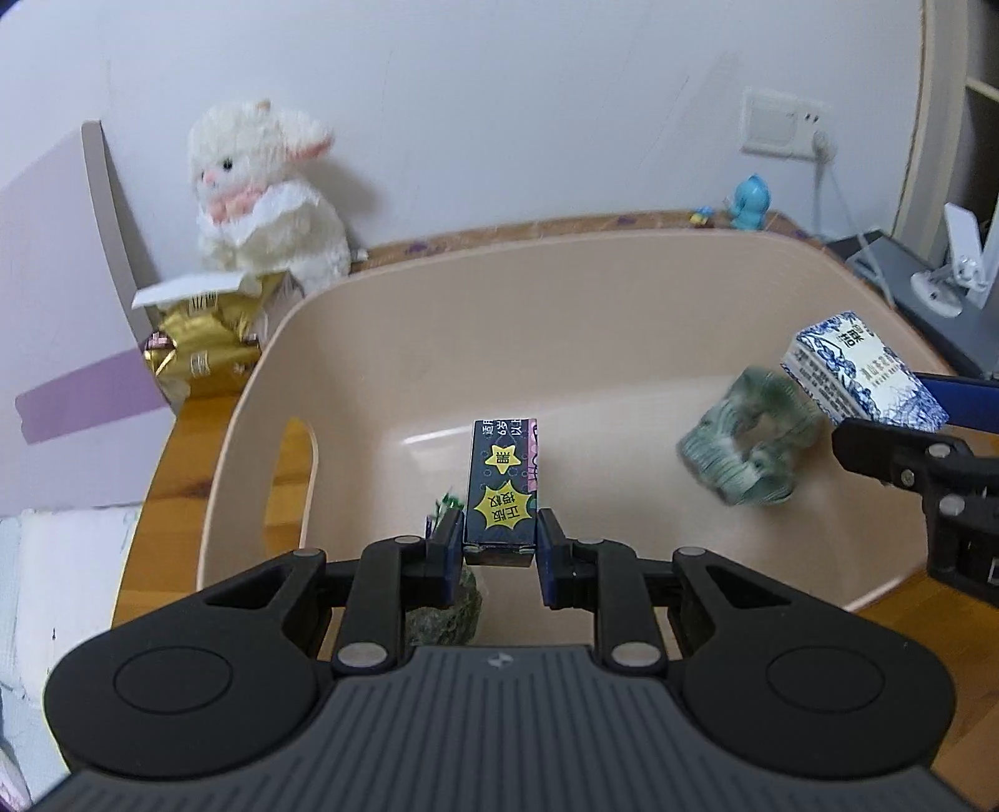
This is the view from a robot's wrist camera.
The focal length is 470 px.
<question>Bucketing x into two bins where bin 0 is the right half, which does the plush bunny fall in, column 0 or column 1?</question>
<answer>Column 1.</answer>
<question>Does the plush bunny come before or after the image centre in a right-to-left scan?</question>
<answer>After.</answer>
